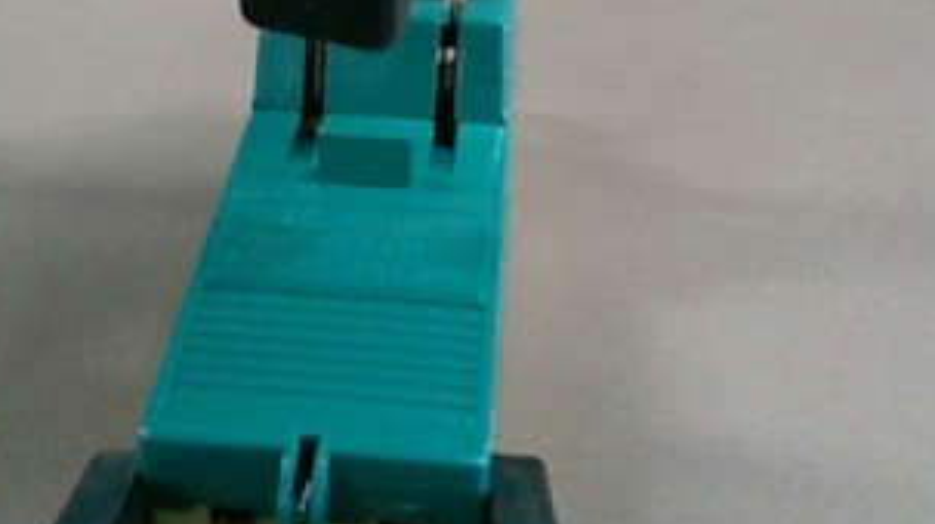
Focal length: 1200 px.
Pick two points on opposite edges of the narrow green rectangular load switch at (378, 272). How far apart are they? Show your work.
Actual size ~ 4.2 cm
Edges: (201, 261), (502, 280)
Apparent size = sqrt((502 - 201)**2 + (280 - 261)**2) = 302 px
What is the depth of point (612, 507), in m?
0.17
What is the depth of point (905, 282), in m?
0.21
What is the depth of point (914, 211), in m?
0.23
